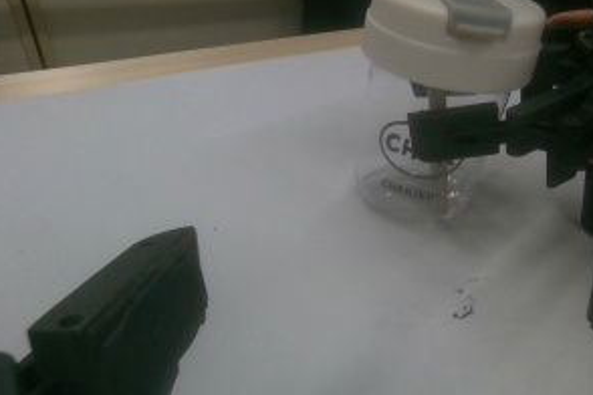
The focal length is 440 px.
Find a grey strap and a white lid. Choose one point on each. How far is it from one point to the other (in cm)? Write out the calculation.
Grey strap: pixel (481, 15), depth ~ 16.9 cm
White lid: pixel (450, 31), depth ~ 17.1 cm
Offset across the image ~ 1.3 cm
Depth offset = 17.1 - 16.9 = 0.2 cm
Distance = sqrt(offset across the image**2 + depth offset**2) = sqrt(1.3**2 + 0.2**2) = 1.3 cm
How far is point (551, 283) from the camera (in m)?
0.228
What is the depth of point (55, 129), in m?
0.279
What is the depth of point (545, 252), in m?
0.247
